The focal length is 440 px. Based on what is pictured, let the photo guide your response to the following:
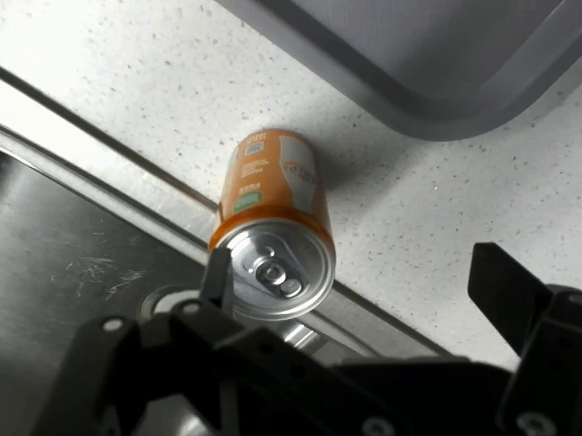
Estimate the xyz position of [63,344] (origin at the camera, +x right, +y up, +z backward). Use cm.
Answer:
(-28.0, -15.6, -53.2)

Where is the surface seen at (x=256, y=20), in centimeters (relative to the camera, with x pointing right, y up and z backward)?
(-1.7, 9.7, -21.6)

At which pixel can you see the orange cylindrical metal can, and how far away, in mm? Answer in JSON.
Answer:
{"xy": [273, 212], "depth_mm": 178}

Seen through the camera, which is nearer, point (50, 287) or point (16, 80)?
point (16, 80)

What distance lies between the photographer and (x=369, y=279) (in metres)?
0.326

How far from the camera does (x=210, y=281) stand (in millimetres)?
132

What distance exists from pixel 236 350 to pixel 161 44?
0.654ft

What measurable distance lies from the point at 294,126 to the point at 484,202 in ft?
0.443

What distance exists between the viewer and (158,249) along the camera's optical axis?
46.6 centimetres

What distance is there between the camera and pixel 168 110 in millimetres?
256

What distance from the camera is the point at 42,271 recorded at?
0.474m

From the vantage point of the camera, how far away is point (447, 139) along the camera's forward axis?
0.253 metres

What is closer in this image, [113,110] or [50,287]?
[113,110]

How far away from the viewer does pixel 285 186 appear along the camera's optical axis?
19.8 centimetres

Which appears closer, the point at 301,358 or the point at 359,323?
the point at 301,358

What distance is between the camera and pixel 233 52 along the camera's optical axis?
0.788 ft

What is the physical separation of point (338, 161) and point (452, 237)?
99 millimetres

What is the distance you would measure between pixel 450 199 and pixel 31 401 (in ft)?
1.856
